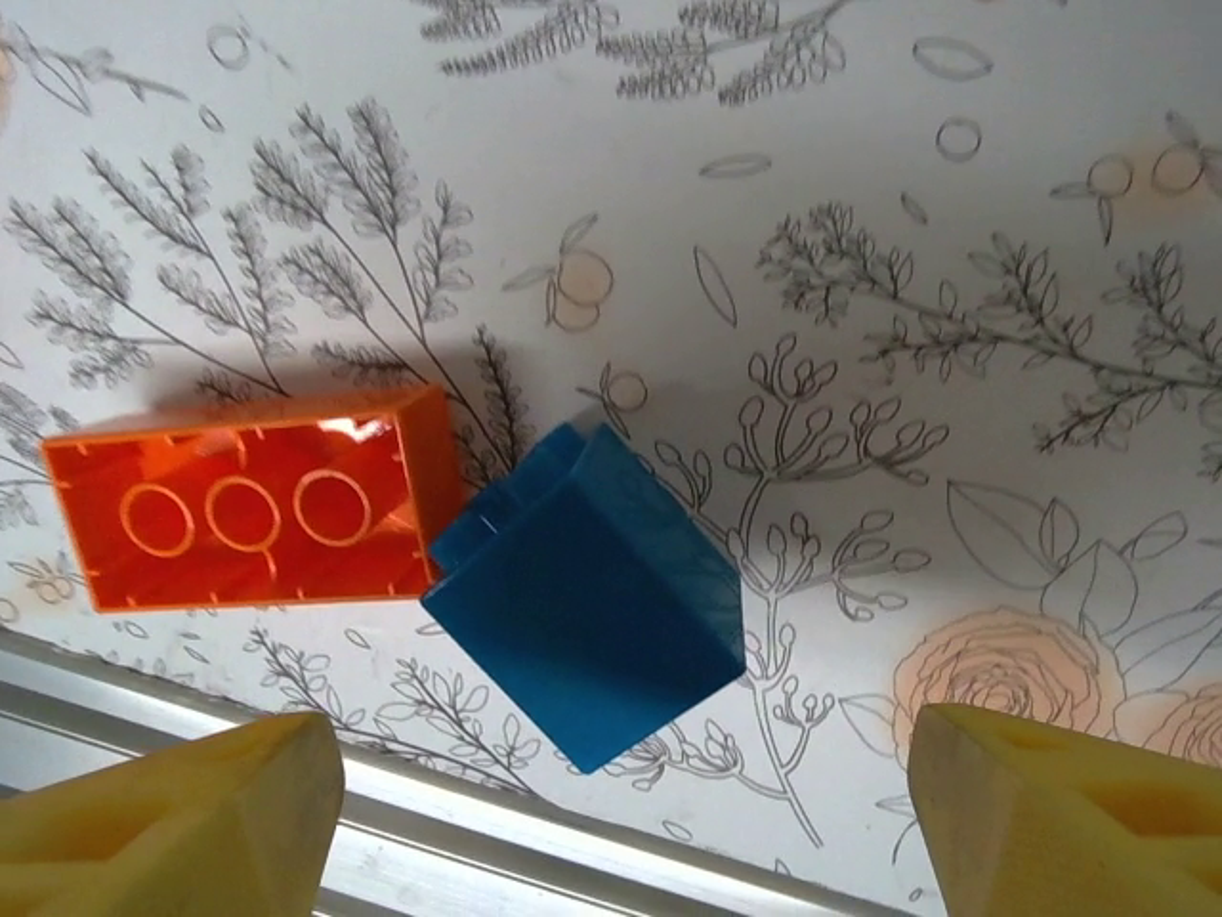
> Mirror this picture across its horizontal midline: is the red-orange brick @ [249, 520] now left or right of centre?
Left.
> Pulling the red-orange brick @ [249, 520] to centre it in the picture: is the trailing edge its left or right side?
Left.
